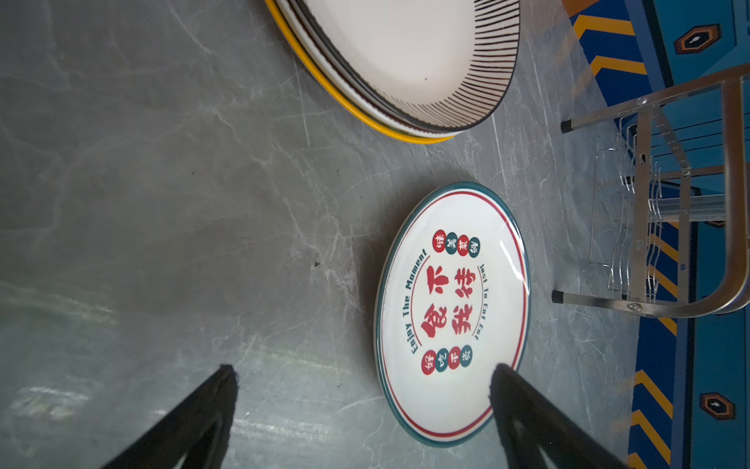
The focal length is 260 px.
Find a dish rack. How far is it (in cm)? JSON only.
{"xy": [644, 209], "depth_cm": 30.0}
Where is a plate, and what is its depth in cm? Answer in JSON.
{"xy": [454, 290], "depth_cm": 23.0}
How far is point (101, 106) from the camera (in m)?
0.115
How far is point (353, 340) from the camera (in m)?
0.183
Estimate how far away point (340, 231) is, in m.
0.179
